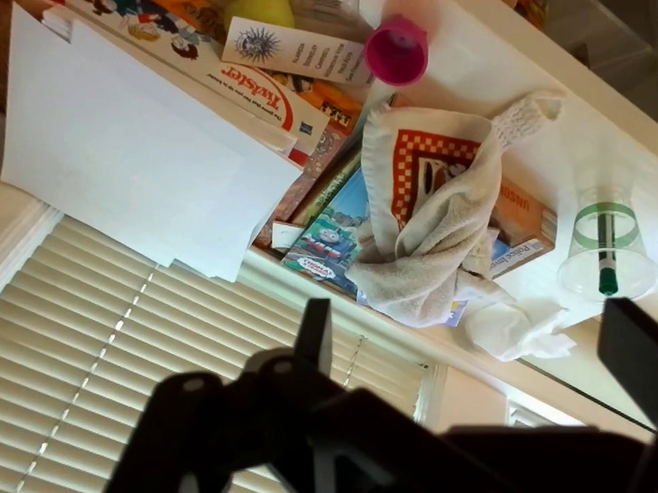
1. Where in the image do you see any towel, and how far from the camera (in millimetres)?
x=442, y=216, 480 millimetres
